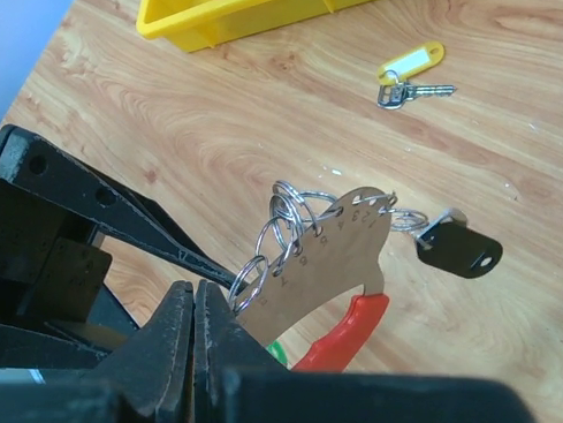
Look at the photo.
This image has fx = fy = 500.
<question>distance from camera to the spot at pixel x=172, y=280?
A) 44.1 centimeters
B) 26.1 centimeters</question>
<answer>A</answer>
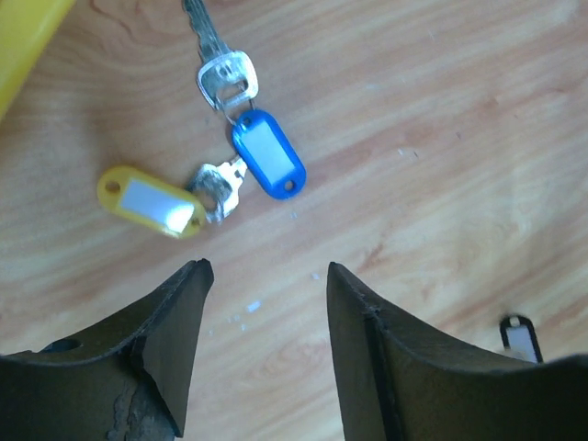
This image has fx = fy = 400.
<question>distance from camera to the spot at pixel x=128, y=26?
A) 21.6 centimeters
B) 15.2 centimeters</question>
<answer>B</answer>
